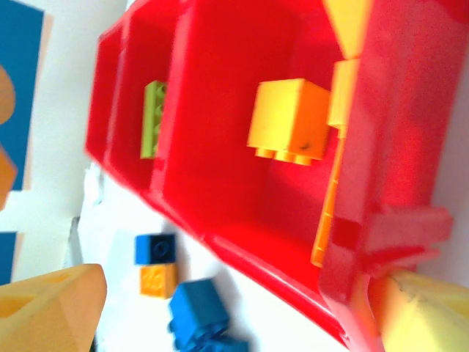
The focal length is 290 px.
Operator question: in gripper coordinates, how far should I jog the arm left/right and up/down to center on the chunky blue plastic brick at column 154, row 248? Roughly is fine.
Left 3 inches and down 5 inches.
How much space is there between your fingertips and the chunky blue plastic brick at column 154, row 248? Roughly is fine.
Roughly 9 inches.
